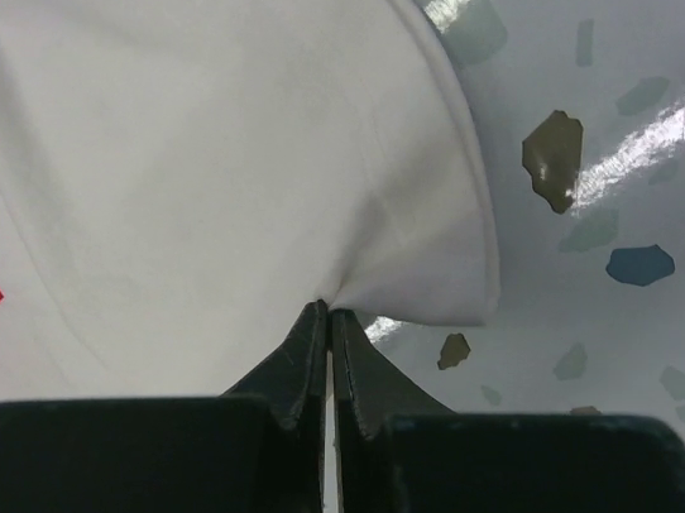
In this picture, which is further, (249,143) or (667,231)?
(249,143)

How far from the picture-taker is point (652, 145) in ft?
0.403

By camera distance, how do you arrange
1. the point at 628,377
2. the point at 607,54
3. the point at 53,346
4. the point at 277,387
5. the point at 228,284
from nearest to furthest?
the point at 277,387 → the point at 607,54 → the point at 628,377 → the point at 228,284 → the point at 53,346

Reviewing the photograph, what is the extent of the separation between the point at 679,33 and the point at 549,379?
9.9 cm

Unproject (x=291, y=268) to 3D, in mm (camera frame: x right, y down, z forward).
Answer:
(-17, 4, 169)

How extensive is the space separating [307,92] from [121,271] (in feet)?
0.356

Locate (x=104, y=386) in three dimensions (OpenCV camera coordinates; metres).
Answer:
(-0.111, 0.060, 0.229)

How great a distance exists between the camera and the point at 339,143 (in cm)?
14.9

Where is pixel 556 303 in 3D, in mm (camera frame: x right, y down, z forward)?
(62, 14, 145)

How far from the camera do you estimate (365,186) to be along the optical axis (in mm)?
149

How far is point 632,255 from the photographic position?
133mm

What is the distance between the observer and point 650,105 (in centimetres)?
12.0

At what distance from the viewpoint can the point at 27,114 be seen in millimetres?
185

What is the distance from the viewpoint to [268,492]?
0.142 ft

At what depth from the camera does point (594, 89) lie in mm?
122

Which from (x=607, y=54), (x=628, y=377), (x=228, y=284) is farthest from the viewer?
(x=228, y=284)

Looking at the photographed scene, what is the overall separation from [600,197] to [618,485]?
0.116 metres

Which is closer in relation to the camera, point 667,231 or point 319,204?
point 667,231

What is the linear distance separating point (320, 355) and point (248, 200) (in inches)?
3.11

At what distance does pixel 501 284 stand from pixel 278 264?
0.239 ft

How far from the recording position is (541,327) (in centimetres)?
14.9

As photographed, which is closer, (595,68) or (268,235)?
(595,68)

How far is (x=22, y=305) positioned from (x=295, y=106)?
0.563 ft
